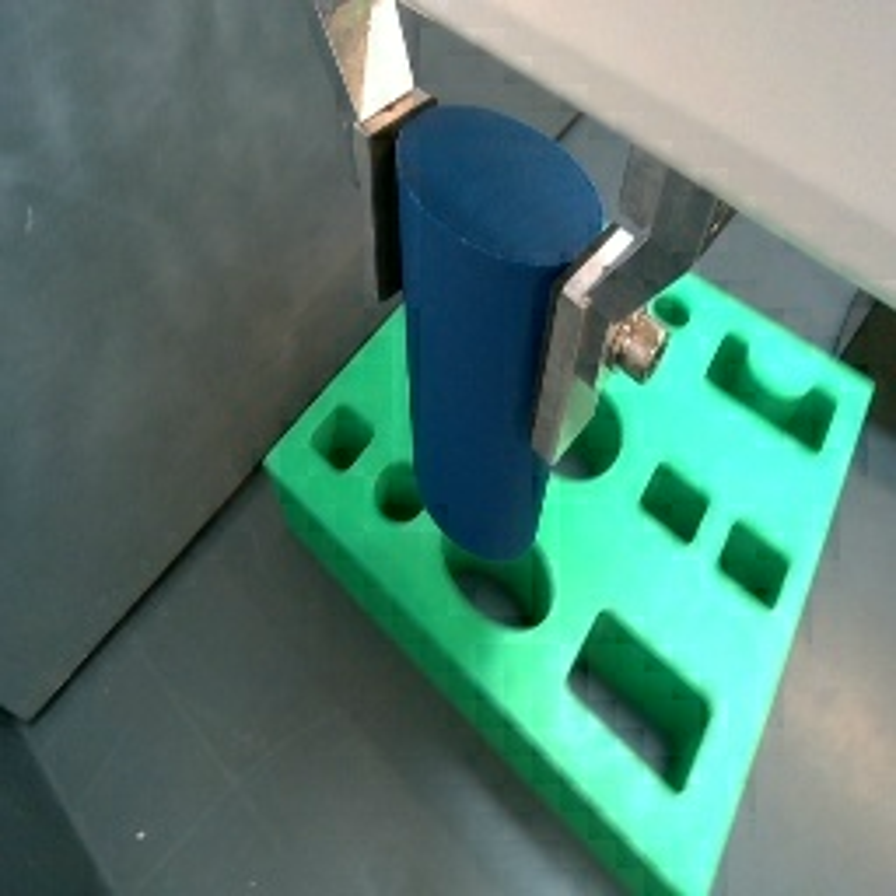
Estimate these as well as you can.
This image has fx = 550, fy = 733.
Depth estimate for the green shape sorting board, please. 9.7 in
